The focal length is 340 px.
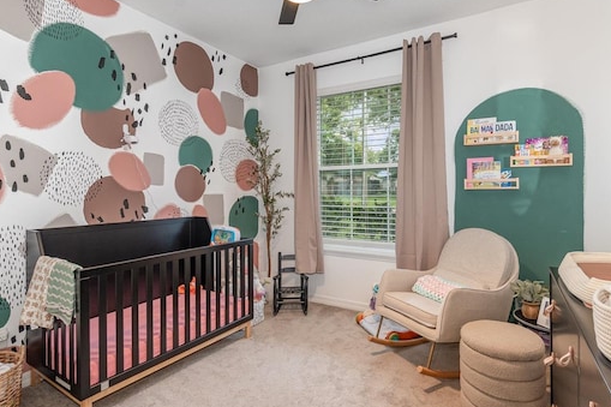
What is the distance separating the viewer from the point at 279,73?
3.86 metres

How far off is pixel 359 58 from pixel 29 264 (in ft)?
10.1

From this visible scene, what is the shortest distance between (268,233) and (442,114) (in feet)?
6.91

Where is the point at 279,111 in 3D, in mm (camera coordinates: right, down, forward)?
(-291, -1015, 3851)

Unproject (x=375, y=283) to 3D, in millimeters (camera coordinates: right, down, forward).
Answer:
(673, 781, 3262)

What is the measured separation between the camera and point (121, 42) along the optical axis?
2.66m

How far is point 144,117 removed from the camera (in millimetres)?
2817

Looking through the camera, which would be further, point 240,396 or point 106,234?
point 106,234

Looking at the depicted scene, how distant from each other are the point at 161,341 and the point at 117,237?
885mm

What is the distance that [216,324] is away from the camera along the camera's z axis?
2.42m

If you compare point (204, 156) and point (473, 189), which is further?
point (204, 156)

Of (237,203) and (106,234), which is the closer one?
(106,234)

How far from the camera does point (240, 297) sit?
2676 mm

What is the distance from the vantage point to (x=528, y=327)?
7.38ft

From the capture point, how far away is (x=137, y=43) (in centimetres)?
277

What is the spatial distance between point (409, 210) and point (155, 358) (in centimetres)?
222

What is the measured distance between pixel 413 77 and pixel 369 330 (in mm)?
2177

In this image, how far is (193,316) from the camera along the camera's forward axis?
7.98ft

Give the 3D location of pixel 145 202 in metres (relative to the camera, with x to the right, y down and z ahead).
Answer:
(-1.30, 0.00, 2.80)

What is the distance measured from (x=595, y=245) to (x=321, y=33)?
9.10 ft

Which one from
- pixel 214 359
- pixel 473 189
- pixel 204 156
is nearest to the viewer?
pixel 214 359

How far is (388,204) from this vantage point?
3319mm

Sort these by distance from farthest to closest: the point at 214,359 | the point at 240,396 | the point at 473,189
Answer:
the point at 473,189, the point at 214,359, the point at 240,396
